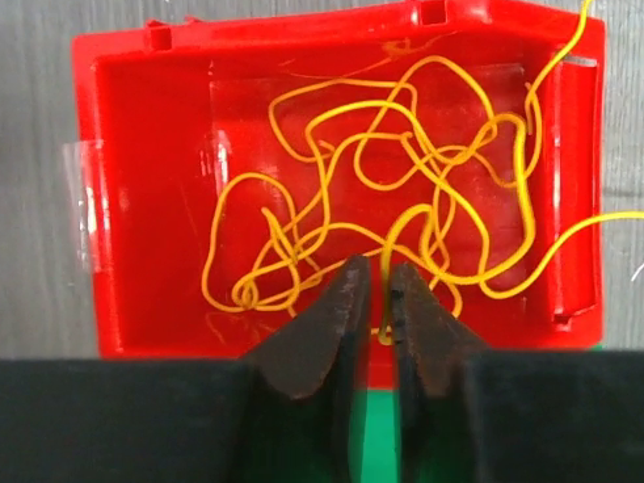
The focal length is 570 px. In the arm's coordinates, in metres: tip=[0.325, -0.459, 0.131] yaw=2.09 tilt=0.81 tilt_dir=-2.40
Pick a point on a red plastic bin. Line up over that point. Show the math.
Red plastic bin: pixel (176, 83)
Going straight down, the gripper lands at: (430, 220)
Offset right in the image ~ -0.097 m
Offset up in the image ~ 0.056 m
Image right, in the arm's axes = (cos(yaw), sin(yaw)) = (cos(2.09), sin(2.09)) = (-0.496, 0.868)
Image up, in the arm's axes = (-sin(yaw), cos(yaw)) = (-0.868, -0.496)
Move = offset right * image right + offset up * image up = -0.097 * (-0.496, 0.868) + 0.056 * (-0.868, -0.496) = (0.000, -0.112) m
Target = tip + move = (0.325, -0.459) + (0.000, -0.112) = (0.325, -0.571) m
Distance to move = sqrt(0.000**2 + (-0.112)**2) = 0.112 m
Lined up before the move (within 0.02 m)? 0.112 >= 0.02, so no
